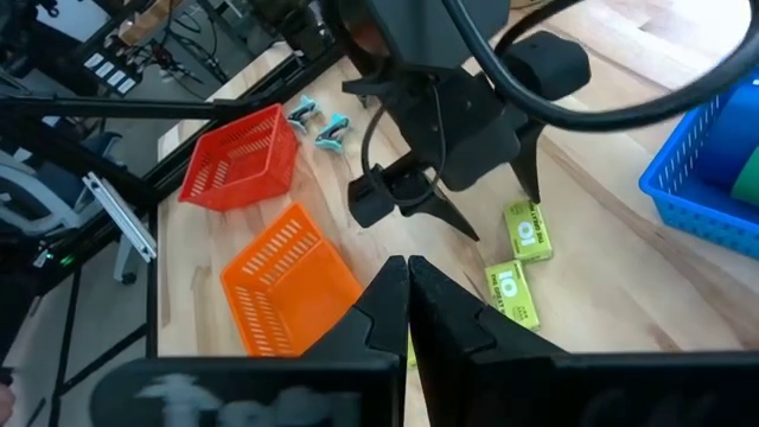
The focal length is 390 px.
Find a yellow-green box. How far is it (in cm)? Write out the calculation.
Position in the image: (528, 233)
Edge pixels: (519, 201), (535, 260)
Size in the image = sqrt((535 - 519)**2 + (260 - 201)**2) = 61 px
Actual size ~ 5.1 cm
Depth = focal length * actual size / size in the image = 390 * 5.1 / 61 = 32.6 cm
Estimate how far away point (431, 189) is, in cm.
26.8
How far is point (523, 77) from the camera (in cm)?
25.6
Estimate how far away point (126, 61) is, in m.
1.549
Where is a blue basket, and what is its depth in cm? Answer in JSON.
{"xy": [700, 209], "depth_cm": 22.0}
